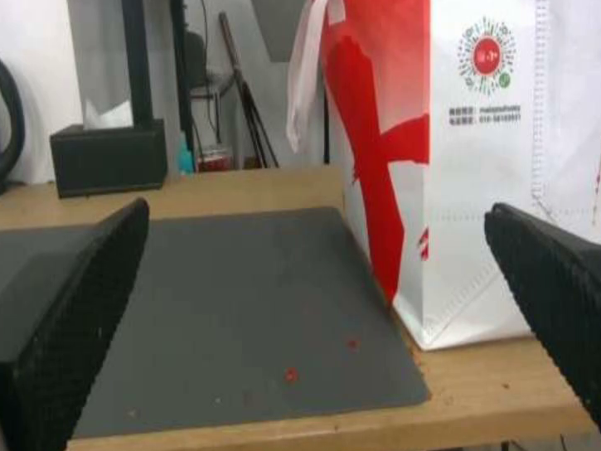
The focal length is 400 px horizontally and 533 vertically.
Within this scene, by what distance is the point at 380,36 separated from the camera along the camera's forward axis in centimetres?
34.1

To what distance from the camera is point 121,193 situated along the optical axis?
79.7 centimetres

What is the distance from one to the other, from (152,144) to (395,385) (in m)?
0.62

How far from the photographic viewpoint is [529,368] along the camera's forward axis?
348 mm

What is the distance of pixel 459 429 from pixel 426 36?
0.746 feet

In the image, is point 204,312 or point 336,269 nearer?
point 204,312

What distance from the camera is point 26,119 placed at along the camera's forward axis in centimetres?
84.4

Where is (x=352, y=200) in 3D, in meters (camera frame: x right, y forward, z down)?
(0.059, 0.459, -0.021)

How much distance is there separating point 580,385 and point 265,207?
636mm

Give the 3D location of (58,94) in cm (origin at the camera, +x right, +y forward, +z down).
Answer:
(-52.1, 83.7, -21.1)

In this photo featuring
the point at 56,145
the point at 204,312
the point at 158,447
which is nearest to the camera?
the point at 158,447

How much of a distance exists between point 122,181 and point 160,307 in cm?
43.0

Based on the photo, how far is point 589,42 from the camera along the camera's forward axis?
1.040 ft

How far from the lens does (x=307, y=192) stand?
777mm

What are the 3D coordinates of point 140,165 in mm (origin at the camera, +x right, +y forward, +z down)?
(-321, 792, -90)

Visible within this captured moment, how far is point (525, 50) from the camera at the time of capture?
318mm

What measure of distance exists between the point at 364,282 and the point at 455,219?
6.18 inches

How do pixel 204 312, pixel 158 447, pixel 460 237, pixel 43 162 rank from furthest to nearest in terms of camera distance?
pixel 43 162
pixel 204 312
pixel 460 237
pixel 158 447

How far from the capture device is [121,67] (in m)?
1.04

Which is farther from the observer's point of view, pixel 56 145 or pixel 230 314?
pixel 56 145

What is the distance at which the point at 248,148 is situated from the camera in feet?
10.08

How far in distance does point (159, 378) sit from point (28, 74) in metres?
0.74

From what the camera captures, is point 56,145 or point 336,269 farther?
point 56,145
